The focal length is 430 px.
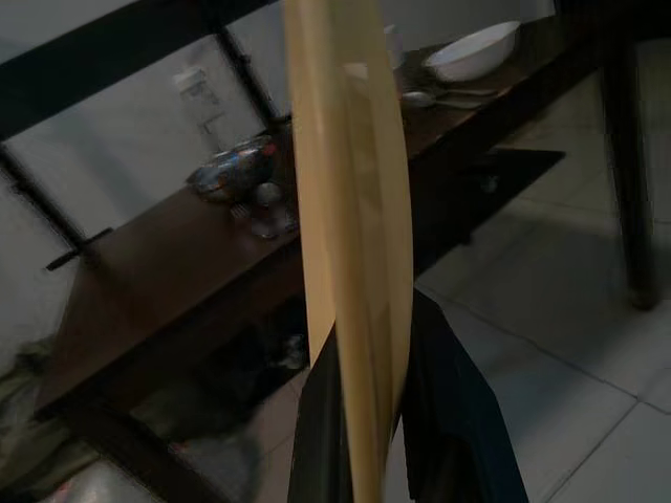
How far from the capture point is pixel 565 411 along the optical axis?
844 mm

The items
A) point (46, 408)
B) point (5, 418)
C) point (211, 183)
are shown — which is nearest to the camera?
point (46, 408)

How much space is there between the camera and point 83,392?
44.0 cm

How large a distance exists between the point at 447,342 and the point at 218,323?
43.0 cm

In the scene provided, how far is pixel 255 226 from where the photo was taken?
1.844 ft

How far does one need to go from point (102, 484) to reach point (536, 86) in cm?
106.8

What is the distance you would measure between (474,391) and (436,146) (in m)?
0.507

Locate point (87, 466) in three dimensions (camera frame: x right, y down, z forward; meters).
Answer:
(-0.564, 0.501, 0.958)

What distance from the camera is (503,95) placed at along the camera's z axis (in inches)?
22.71

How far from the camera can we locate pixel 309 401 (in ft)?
0.234

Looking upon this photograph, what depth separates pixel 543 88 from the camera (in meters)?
0.611

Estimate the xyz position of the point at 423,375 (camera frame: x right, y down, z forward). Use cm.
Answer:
(1.5, 2.2, 7.2)

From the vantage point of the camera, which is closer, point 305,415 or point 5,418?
point 305,415

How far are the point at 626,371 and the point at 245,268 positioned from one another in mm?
813

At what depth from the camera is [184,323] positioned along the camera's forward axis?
458 mm

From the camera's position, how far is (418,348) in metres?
0.076

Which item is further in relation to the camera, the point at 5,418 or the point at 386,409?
the point at 5,418

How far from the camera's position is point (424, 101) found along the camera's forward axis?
2.209 feet

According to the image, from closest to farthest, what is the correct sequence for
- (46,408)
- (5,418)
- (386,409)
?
(386,409)
(46,408)
(5,418)

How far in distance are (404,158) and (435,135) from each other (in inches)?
19.29

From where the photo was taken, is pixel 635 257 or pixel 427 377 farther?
pixel 635 257

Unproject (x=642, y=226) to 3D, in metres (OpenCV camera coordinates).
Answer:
(0.602, -0.037, 0.839)

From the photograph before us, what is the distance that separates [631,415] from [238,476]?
84.7 centimetres
